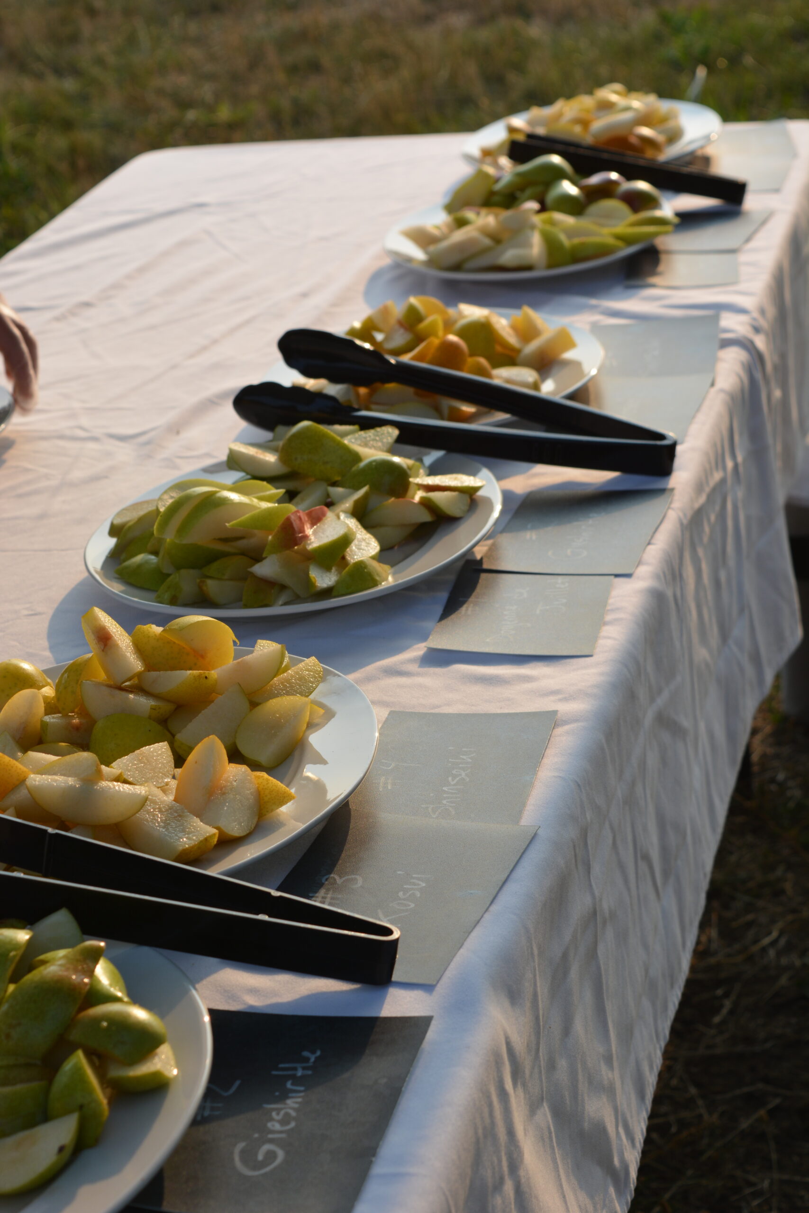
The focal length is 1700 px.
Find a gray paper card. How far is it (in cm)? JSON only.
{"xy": [409, 877], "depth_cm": 84.7}
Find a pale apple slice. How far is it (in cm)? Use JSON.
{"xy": [86, 800], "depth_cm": 81.4}
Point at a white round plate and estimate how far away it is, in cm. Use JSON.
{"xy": [400, 556], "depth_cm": 107.5}
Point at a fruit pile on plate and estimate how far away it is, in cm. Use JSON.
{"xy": [284, 519], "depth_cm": 101.5}
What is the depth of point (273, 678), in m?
0.91
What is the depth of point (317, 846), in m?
0.88
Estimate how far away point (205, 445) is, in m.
1.30
